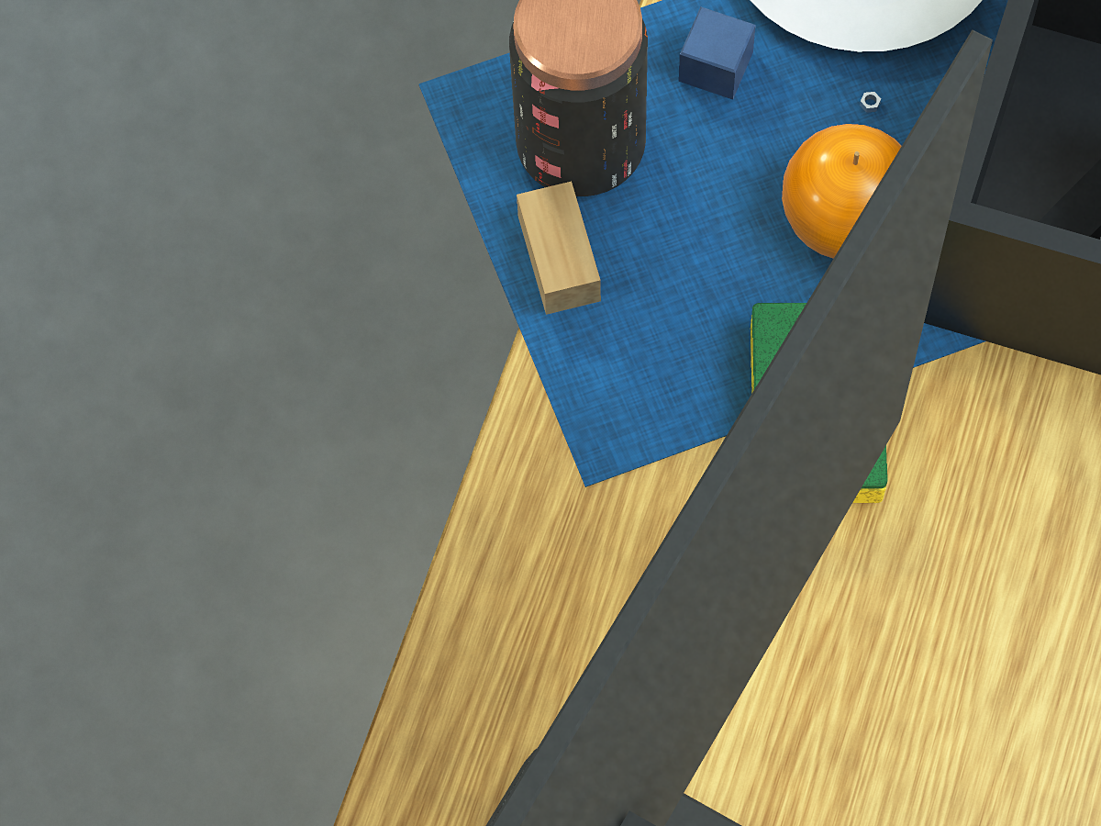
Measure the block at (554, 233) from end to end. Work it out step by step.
Actual size ~ 6.5 cm
Edge pixels: (542, 188), (575, 306)
Size in pixels = sqrt((575 - 542)**2 + (306 - 188)**2) = 123 px
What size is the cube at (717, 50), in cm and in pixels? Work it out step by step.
Actual size ~ 4.2 cm
Edge pixels: (704, 89), (729, 16)
Size in pixels = sqrt((729 - 704)**2 + (89 - 16)**2) = 77 px
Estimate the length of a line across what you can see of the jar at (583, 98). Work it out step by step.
Actual size ~ 6.8 cm
Edge pixels: (513, 98), (646, 98)
Size in pixels = 646 - 513 = 133 px
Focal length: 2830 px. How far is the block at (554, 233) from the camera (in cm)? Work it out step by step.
Distance from the camera = focal length * actual size / size in pixels = 2830 * 6.5 / 123 = 149.6 cm
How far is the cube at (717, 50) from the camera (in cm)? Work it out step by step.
Distance from the camera = focal length * actual size / size in pixels = 2830 * 4.2 / 77 = 154.4 cm
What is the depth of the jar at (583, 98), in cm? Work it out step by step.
Distance from the camera = focal length * actual size / size in pixels = 2830 * 6.8 / 133 = 144.7 cm
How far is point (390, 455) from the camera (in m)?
2.355
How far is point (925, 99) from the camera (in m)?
1.522
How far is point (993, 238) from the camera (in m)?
1.363
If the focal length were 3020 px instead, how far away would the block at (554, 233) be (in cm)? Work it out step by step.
Distance from the camera = focal length * actual size / size in pixels = 3020 * 6.5 / 123 = 159.6 cm
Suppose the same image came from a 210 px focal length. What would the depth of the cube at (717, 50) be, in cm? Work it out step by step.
Distance from the camera = focal length * actual size / size in pixels = 210 * 4.2 / 77 = 11.5 cm
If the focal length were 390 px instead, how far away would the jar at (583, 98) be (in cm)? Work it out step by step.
Distance from the camera = focal length * actual size / size in pixels = 390 * 6.8 / 133 = 19.9 cm
